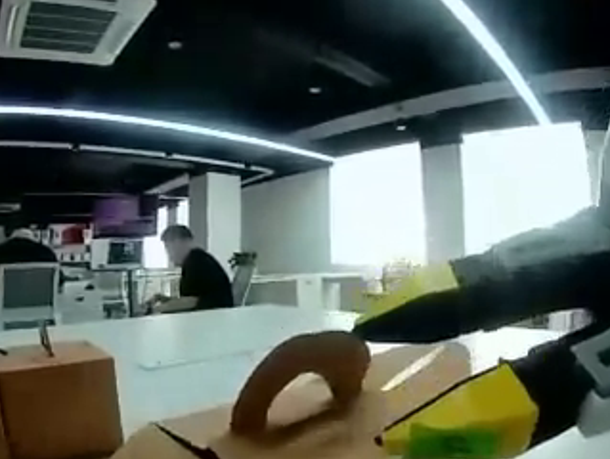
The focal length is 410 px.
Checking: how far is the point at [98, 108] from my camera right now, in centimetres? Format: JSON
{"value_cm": 364.9}

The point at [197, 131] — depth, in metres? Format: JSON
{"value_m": 4.394}

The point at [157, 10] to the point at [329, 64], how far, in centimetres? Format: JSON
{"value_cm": 166.1}

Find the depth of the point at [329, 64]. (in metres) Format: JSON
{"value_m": 3.546}

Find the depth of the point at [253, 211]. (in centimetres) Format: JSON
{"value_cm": 625.1}

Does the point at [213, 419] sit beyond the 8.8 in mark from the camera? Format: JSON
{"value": false}

